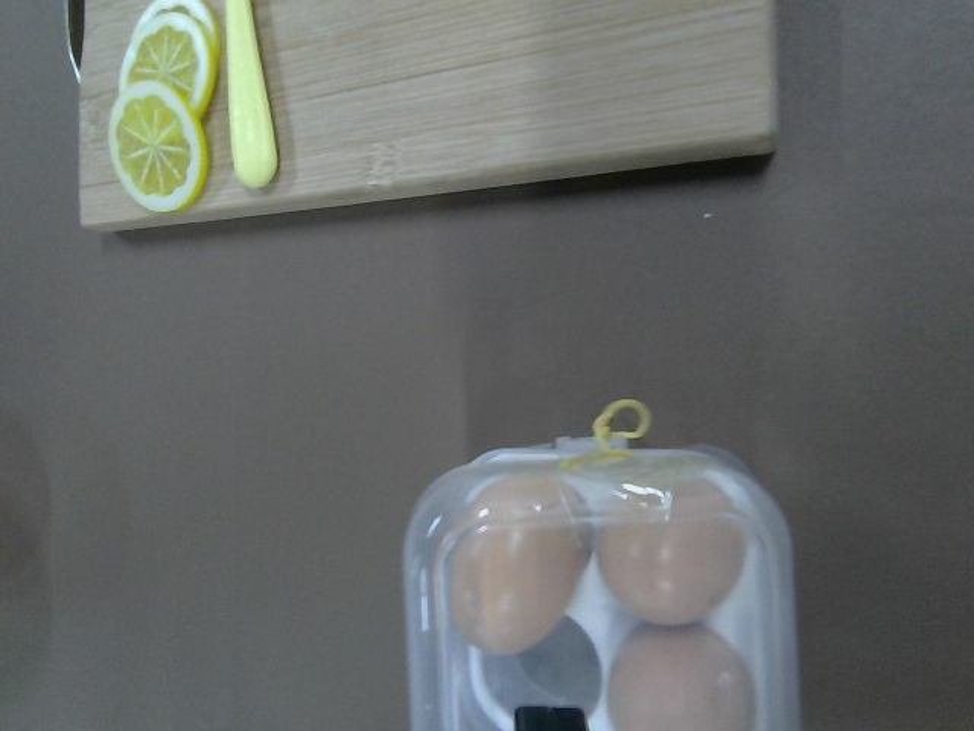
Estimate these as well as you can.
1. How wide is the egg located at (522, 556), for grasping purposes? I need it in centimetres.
3.7 centimetres
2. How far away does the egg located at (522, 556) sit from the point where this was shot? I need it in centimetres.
20.8 centimetres
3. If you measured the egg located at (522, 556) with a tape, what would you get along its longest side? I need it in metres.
0.055 metres
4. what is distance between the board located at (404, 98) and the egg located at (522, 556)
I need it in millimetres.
179 millimetres
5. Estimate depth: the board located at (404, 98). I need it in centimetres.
27.4 centimetres
